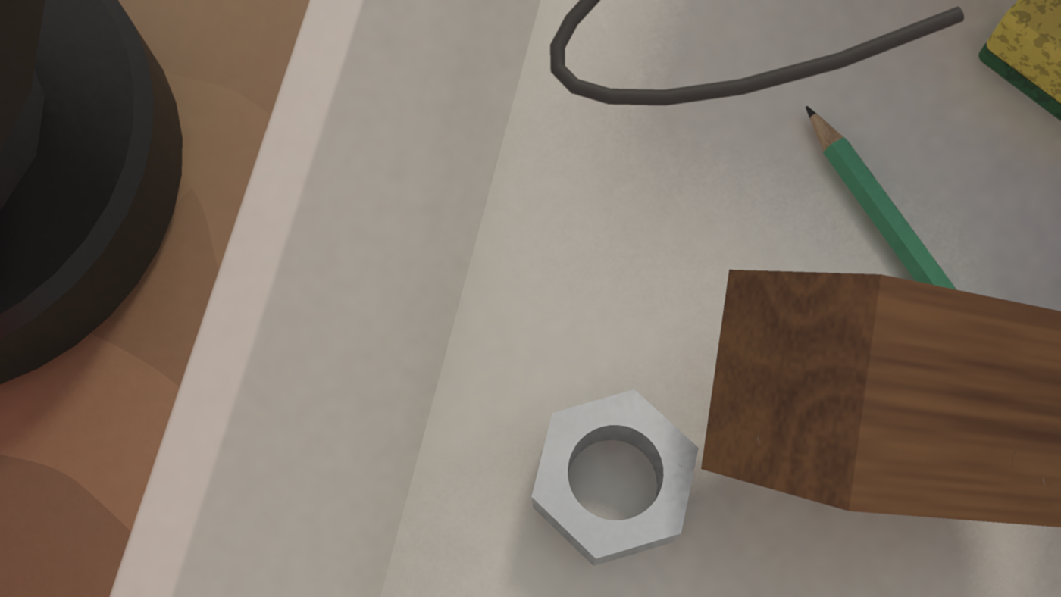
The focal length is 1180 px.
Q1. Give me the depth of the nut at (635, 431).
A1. 306 mm.

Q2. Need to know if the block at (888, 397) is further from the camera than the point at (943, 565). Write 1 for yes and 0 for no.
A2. 0

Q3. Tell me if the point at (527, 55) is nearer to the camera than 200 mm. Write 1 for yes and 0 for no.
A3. 0

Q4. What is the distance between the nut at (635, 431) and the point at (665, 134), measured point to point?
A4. 96 mm.

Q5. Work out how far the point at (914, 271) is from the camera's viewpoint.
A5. 331 mm.

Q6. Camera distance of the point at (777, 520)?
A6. 316 mm.

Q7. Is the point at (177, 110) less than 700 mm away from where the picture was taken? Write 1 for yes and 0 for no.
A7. 1

